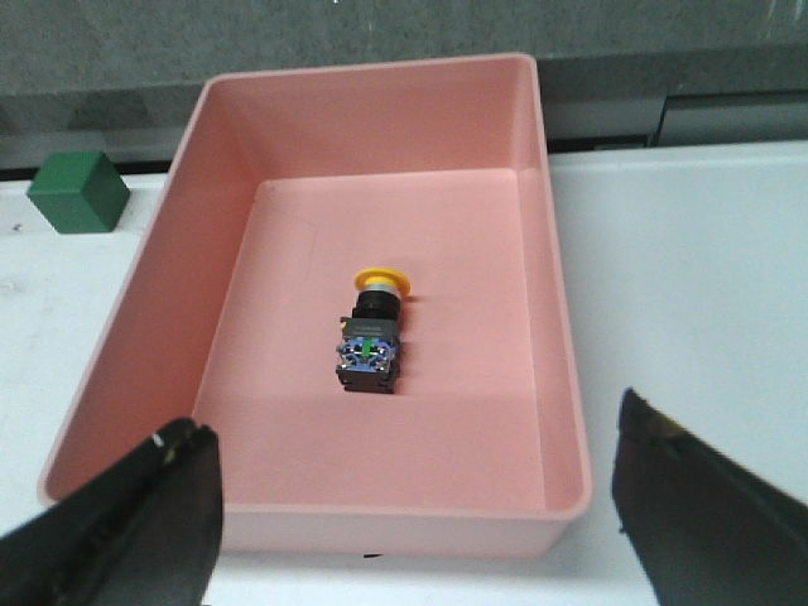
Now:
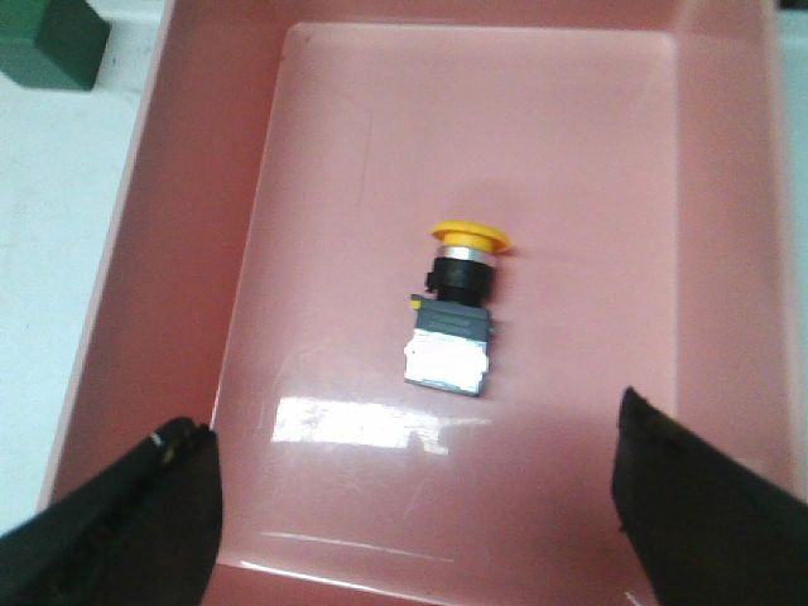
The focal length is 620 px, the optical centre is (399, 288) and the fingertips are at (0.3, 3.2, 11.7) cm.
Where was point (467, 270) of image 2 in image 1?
[381, 297]
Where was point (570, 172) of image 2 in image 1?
[452, 249]
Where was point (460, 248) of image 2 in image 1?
[375, 285]
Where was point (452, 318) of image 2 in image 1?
[370, 326]
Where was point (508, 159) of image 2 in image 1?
[410, 245]
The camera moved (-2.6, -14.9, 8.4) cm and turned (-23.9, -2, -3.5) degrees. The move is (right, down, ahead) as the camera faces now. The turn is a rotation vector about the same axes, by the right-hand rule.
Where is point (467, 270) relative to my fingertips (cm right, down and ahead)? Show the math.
In image 1: (381, 297)
Lens distortion: small
Corrected for the turn = (381, 297) rotated by (23.9, 2, 3.5) degrees = (410, 24)
Disparity in y = 24 - 270 = -246 px
Pixels from centre = 24 - 288 = -264 px
Depth = (focal length × move down - pixels from centre × move ahead) / disparity = (620 × (-14.9) - (-264) × 8.4) / (-246) = (-9238 - (-2217.6)) / (-246) = -7020.4 / (-246) = 28.5 cm
Right of the camera = (x - centre x) × depth / focal length = (467 - 399) × 28.5 / 620 = 3.1 cm
Down from the camera = (y - centre y) × depth / focal length = (270 - 288) × 28.5 / 620 = -0.8 cm
Offset = (right, down, depth) - fingertips = (3.1, -0.8, 28.5) - (0.3, 3.2, 11.7) = (2.8, -4.0, 16.8) cm
Between the fingers? no
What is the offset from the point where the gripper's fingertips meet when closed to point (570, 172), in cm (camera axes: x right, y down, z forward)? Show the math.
In image 1: (452, 249)
Lens distortion: small
Corrected for the turn = (452, 249) rotated by (23.9, 2, 3.5) degrees = (493, -31)
Disparity in y = -31 - 172 = -203 px
Pixels from centre = -31 - 288 = -319 px
Depth = (focal length × move down - pixels from centre × move ahead) / disparity = (620 × (-14.9) - (-319) × 8.4) / (-203) = (-9238 - (-2679.6)) / (-203) = -6558.4 / (-203) = 32.3 cm
Right of the camera = (x - centre x) × depth / focal length = (570 - 399) × 32.3 / 620 = 8.9 cm
Down from the camera = (y - centre y) × depth / focal length = (172 - 288) × 32.3 / 620 = -6.0 cm
Offset = (right, down, depth) - fingertips = (8.9, -6.0, 32.3) - (0.3, 3.2, 11.7) = (8.6, -9.2, 20.6) cm
Between the fingers? no
